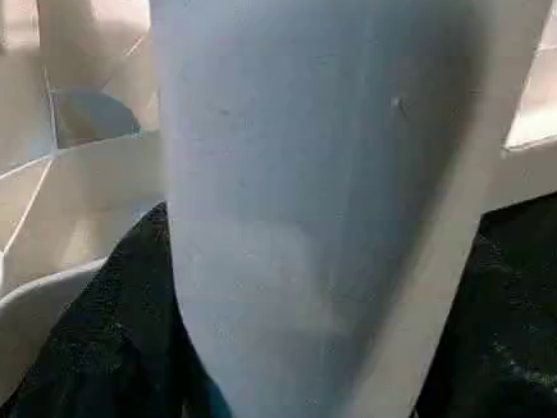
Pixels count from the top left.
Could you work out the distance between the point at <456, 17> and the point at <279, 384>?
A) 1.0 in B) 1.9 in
B
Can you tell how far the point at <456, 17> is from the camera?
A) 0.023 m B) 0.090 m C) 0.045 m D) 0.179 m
C
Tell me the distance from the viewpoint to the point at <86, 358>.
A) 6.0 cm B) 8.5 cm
A
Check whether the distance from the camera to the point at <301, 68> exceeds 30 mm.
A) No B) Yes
B
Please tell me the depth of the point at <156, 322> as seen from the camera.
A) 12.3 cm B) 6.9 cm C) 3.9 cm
B
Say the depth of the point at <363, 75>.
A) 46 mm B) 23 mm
A
